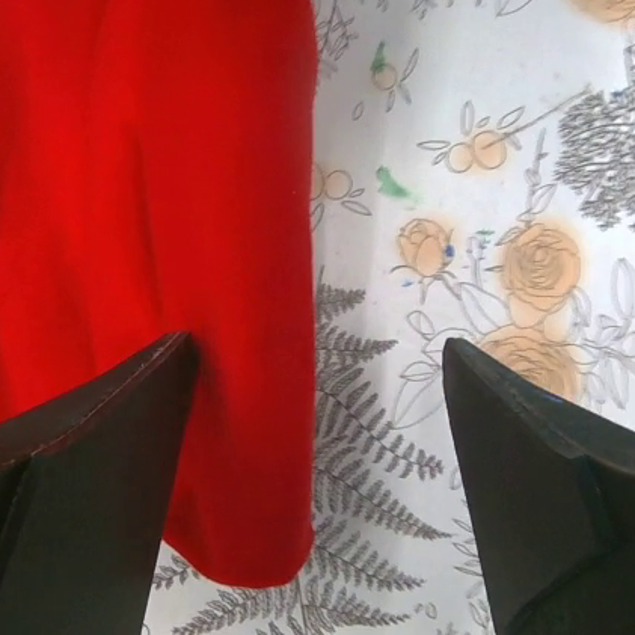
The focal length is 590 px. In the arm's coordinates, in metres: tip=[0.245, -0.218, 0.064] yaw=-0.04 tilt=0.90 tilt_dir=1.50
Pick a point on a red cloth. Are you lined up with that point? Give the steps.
Red cloth: at (83, 85)
Spot straight below the gripper: (315, 348)
Offset right in the picture ≈ -0.071 m
Offset up in the picture ≈ 0.077 m
Picture right, in the arm's axes = (cos(yaw), sin(yaw)) = (cos(-0.04), sin(-0.04)) = (0.999, -0.040)
Picture up, in the arm's axes = (-sin(yaw), cos(yaw)) = (0.040, 0.999)
Move = offset right · picture right + offset up · picture up = -0.071 · (0.999, -0.040) + 0.077 · (0.040, 0.999) = (-0.068, 0.080) m
Goal = tip + move = (0.245, -0.218) + (-0.068, 0.080) = (0.177, -0.138) m
Distance to move = √((-0.068)² + 0.080²) = 0.105 m
Lined up (within 0.02 m)? 0.105 ≥ 0.02, so no
